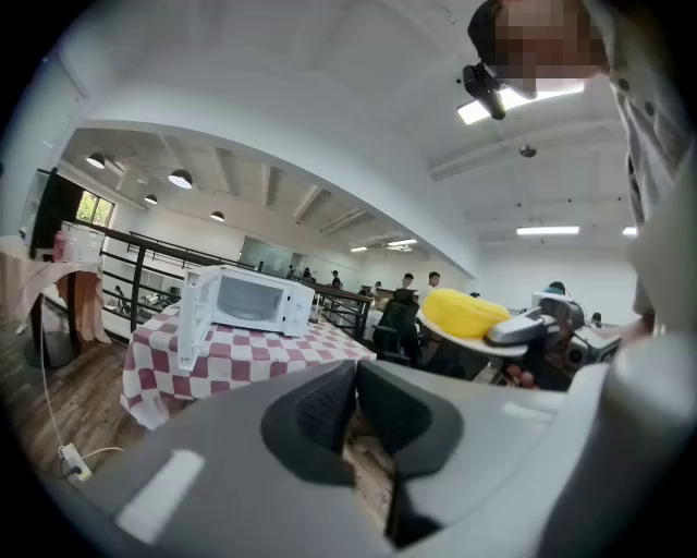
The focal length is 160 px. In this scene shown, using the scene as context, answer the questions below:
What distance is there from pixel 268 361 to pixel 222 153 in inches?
187.82

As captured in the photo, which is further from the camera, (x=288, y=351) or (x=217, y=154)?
(x=217, y=154)

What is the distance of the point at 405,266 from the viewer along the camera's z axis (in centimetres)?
538.3

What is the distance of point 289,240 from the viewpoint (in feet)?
17.93

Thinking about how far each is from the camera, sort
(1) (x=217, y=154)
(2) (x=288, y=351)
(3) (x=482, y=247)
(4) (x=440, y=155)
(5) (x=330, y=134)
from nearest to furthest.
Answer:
(2) (x=288, y=351)
(5) (x=330, y=134)
(4) (x=440, y=155)
(1) (x=217, y=154)
(3) (x=482, y=247)

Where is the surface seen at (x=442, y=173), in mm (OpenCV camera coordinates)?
(1607, -1849, 2377)

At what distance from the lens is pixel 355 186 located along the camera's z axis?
1.84 m

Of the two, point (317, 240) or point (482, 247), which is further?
point (317, 240)

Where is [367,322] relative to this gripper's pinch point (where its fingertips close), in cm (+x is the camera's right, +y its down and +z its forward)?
(22.1, 54.1, 211.3)

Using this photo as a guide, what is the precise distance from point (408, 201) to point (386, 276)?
10.905ft

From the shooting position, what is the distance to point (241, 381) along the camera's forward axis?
1.498ft

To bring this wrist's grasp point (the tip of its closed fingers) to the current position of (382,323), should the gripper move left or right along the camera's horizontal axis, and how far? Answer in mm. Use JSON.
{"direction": "right", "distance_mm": 362}

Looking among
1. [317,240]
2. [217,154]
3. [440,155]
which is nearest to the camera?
[440,155]

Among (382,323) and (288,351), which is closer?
(288,351)

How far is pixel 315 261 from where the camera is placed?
536.7 centimetres

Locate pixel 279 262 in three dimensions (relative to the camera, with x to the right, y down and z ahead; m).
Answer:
(-2.393, -0.569, 5.228)

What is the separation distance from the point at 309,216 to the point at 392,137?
3.90 metres

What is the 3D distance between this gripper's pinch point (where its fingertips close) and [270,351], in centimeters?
58.9

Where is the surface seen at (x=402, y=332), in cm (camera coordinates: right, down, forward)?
(51.6, 54.2, 156.8)

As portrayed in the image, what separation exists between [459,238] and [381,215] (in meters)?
2.25

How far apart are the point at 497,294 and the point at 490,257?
1.06 meters

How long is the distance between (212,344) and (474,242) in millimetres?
5091

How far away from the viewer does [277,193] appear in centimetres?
438.8

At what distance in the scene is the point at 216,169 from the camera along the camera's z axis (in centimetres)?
315.1

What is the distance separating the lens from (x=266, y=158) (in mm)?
1373

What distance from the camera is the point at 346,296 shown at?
189.1 centimetres

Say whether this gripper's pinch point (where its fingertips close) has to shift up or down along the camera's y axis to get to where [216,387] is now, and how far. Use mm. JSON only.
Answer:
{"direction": "down", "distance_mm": 319}
